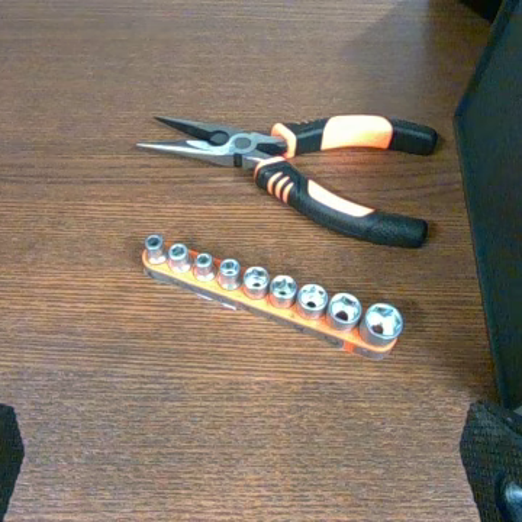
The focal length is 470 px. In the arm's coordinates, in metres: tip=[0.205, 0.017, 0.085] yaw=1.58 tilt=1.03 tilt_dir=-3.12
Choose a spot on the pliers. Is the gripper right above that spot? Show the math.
Pliers: at (225, 145)
Spot straight below the gripper: (246, 493)
Error right in the image: about -0.013 m
Error up in the image: about 0.173 m
Image right, in the arm's axes = (cos(yaw), sin(yaw)) = (cos(1.58), sin(1.58)) = (-0.009, 1.000)
Image up, in the arm's axes = (-sin(yaw), cos(yaw)) = (-1.000, -0.009)
Move = error right * image right + error up * image up = -0.013 * (-0.009, 1.000) + 0.173 * (-1.000, -0.009) = (-0.173, -0.015) m
Target = tip + move = (0.205, 0.017) + (-0.173, -0.015) = (0.032, 0.002) m
Length of the move = sqrt((-0.173)^2 + (-0.015)^2) = 0.174 m
Lined up (within 0.02 m)? 0.174 >= 0.02, so no
